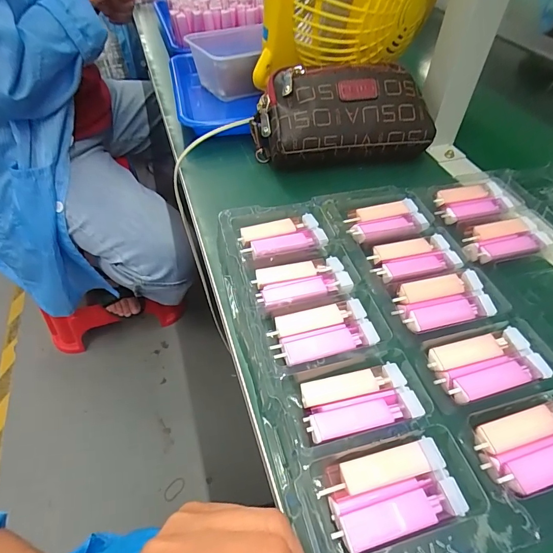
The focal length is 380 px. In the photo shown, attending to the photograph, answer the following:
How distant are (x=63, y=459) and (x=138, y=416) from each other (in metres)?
0.203

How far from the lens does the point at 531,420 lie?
0.235 m

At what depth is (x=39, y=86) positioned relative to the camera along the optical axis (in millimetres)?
633

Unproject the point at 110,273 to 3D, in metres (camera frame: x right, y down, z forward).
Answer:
(-0.333, -0.006, 0.767)

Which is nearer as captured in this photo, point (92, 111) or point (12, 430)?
point (92, 111)

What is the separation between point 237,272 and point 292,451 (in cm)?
14.2

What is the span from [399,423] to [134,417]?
3.223 ft

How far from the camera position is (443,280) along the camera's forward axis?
0.306 m

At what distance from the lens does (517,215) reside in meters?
0.363

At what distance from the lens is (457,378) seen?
253 millimetres

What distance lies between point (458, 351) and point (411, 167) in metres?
0.282

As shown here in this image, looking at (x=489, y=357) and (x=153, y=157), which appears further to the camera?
(x=153, y=157)

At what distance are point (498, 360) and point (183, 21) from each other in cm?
67.7

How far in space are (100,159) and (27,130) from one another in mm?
150

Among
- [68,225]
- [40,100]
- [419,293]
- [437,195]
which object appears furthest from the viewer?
[68,225]

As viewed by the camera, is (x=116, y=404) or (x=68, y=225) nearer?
(x=68, y=225)

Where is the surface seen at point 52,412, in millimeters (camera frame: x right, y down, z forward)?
(-618, 376, 1053)

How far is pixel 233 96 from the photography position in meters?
0.555

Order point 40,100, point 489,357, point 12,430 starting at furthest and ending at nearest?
point 12,430 > point 40,100 > point 489,357

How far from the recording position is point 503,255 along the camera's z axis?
1.116ft

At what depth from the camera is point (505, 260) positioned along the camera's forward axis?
338 millimetres

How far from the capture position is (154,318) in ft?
3.907

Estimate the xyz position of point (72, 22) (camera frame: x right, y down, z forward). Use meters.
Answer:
(-0.329, -0.408, 0.613)
